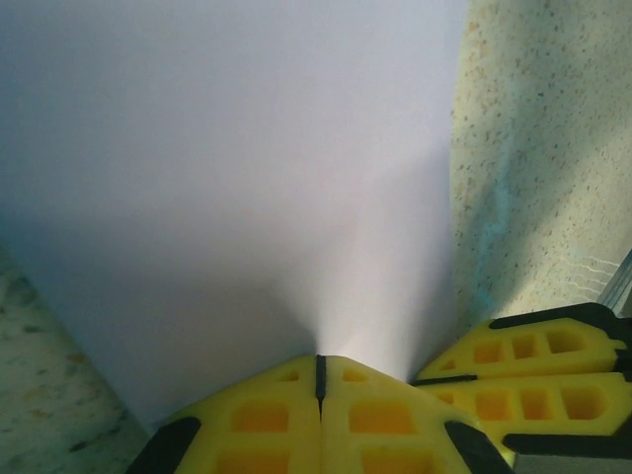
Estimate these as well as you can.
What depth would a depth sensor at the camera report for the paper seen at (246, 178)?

0.067 metres

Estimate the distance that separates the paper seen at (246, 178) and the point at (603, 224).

0.323 metres

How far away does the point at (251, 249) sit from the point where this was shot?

0.072 metres

